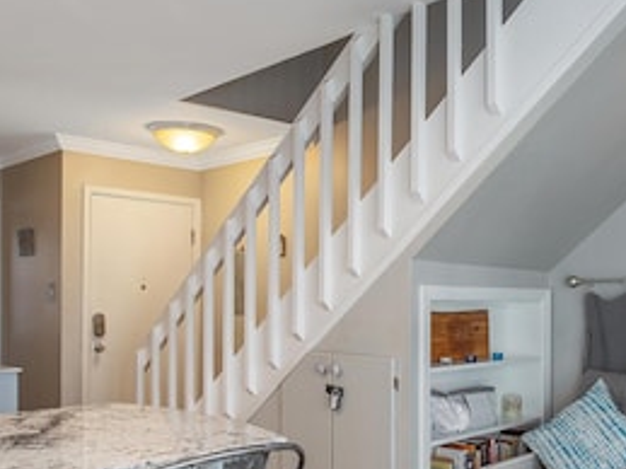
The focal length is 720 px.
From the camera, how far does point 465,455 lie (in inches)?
115

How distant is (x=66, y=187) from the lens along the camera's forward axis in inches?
204

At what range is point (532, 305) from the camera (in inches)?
134

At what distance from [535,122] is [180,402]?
2.54 m

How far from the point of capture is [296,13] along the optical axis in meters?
3.00

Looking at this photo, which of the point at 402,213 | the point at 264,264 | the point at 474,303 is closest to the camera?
the point at 402,213

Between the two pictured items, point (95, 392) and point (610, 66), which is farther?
point (95, 392)

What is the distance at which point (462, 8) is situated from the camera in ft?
9.05

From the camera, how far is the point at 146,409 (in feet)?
7.24

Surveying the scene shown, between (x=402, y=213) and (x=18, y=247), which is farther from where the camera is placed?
(x=18, y=247)

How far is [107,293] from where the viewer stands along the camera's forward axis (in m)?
5.26

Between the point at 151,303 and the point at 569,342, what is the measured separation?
3215mm

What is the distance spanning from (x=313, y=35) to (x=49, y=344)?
124 inches

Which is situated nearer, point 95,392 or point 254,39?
point 254,39

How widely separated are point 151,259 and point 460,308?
2846mm

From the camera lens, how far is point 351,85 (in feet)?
9.99

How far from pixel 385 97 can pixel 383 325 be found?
2.88ft

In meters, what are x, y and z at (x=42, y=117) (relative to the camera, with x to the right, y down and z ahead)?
(-1.55, -0.66, 4.73)

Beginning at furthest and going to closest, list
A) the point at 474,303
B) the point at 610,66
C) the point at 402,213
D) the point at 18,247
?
the point at 18,247 > the point at 474,303 > the point at 402,213 > the point at 610,66

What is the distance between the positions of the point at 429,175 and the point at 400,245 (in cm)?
30

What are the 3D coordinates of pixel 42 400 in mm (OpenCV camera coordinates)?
(-1829, 1176, 5264)

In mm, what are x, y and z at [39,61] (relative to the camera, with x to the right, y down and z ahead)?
(-1209, -762, 3707)

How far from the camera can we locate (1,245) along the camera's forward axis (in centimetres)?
596
